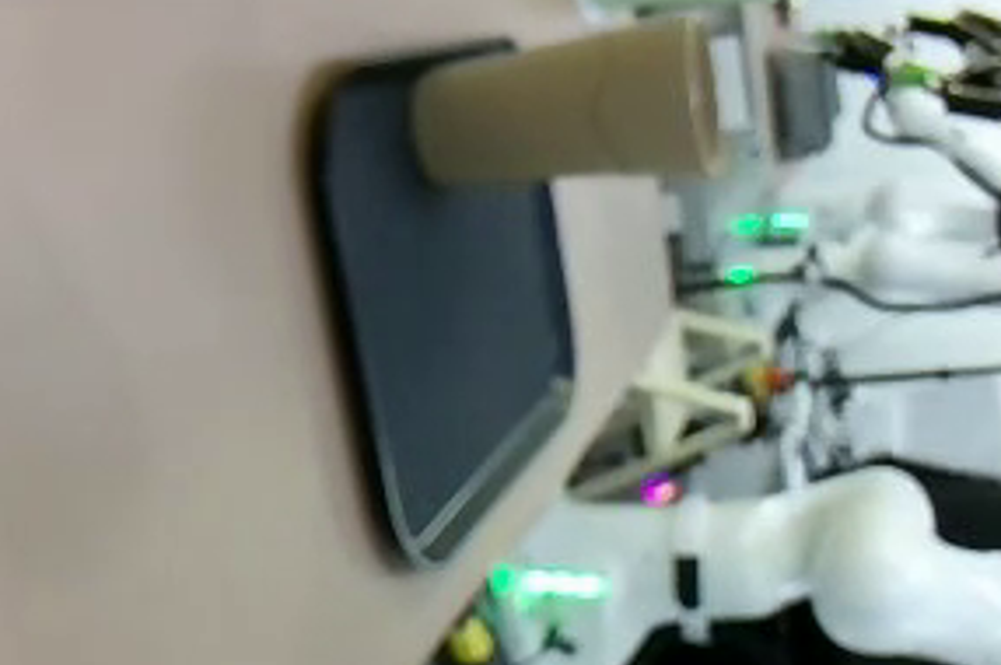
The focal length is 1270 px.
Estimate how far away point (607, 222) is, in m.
0.997
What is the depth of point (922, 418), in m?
3.557
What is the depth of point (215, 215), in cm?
50.6
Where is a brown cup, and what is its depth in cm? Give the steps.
Pixel: (614, 103)
Opposite edges: (564, 44), (570, 173)
Size in the image = √((570 − 564)² + (173 − 44)²) = 129 px
Actual size ≈ 6.1 cm
Depth = focal length × actual size ÷ size in the image = 1270 × 6.1 ÷ 129 = 60.1 cm
